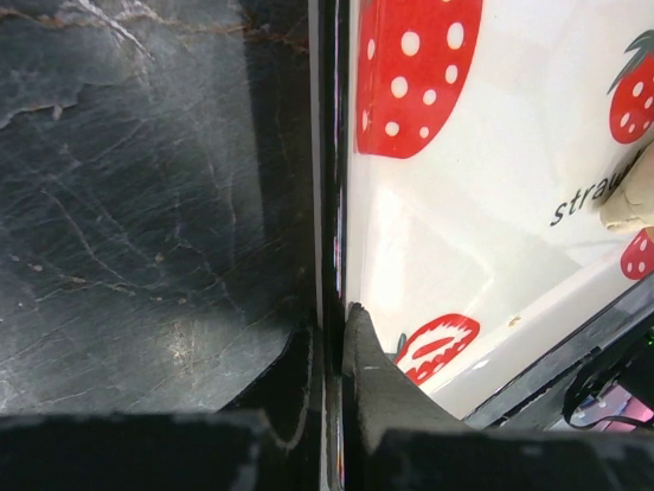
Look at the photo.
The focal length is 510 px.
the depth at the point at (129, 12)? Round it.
8 cm
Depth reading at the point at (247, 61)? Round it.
9 cm
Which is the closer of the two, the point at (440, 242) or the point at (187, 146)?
the point at (187, 146)
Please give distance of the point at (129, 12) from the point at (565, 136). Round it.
15 cm
